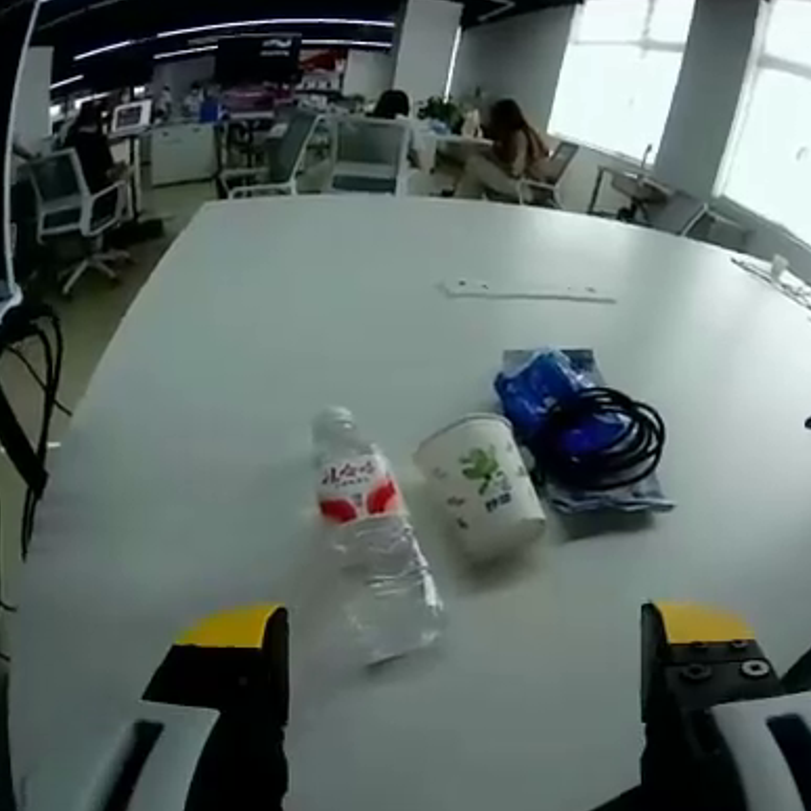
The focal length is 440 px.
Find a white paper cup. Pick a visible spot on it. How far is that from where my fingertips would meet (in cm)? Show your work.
Where the fingertips would meet: at (457, 587), depth ≈ 12.4 cm
White paper cup: at (468, 462), depth ≈ 27.4 cm
Ahead = object depth − fingertip depth = 27.4 − 12.4 = 15.0 cm
Right of the fingertips ≈ 0.4 cm
Down from the fingertips ≈ -2.3 cm
Straight-line distance = √(ahead² + right² + down²) = √(15.0² + 0.4² + (-2.3)²) = 15.2 cm
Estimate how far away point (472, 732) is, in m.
0.195
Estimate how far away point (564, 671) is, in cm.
23.0
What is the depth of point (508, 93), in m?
4.422
